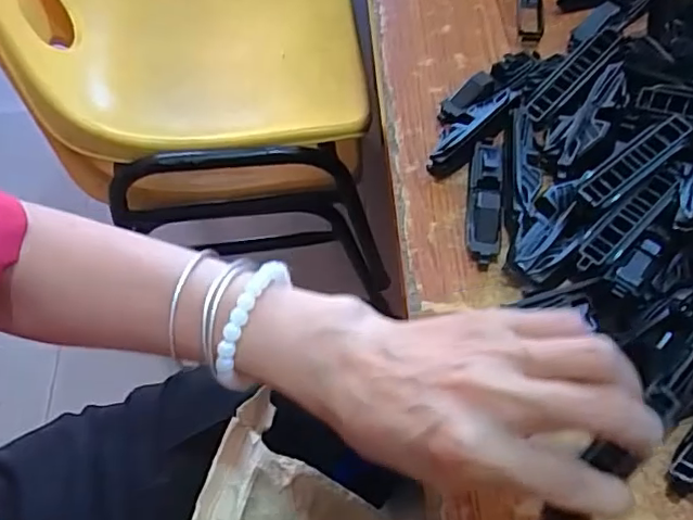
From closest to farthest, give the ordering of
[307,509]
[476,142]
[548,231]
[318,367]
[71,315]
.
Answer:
[318,367]
[71,315]
[548,231]
[476,142]
[307,509]

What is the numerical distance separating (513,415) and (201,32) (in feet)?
2.076

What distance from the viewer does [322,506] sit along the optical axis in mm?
408

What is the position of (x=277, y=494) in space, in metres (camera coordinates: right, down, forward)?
(-0.044, 0.148, 0.389)

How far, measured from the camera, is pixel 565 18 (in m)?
0.428

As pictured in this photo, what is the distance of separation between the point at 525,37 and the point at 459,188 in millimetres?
129

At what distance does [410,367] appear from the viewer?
24.0cm

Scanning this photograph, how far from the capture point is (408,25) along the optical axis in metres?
0.436

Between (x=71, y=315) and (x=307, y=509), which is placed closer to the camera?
(x=71, y=315)

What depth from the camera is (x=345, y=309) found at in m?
0.273

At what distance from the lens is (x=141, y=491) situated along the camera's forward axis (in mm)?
395

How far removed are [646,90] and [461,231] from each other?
0.442 ft

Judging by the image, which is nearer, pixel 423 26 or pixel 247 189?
pixel 423 26

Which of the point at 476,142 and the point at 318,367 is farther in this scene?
the point at 476,142

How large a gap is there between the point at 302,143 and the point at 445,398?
456 millimetres

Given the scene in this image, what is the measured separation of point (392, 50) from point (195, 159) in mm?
275

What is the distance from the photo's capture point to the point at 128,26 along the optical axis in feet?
2.238

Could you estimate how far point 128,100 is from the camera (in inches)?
25.41

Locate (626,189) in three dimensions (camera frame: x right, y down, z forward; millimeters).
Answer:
(146, -37, 321)

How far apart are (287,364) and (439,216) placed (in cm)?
13.6

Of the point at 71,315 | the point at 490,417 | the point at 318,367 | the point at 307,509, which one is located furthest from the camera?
the point at 307,509

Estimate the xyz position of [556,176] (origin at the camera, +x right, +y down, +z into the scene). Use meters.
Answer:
(0.120, -0.047, 0.350)

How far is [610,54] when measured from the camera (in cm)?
36.9
